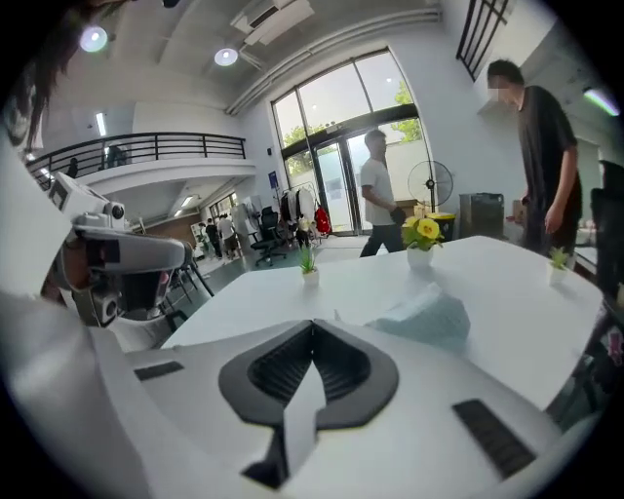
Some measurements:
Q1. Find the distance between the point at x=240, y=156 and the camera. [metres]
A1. 3.825 m, roughly.

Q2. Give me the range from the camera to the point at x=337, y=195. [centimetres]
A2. 344.0 cm, roughly.

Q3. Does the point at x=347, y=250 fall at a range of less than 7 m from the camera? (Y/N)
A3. Y

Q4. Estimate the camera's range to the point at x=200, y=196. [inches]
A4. 168.7 in from the camera.

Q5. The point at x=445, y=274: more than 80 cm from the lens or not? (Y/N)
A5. N

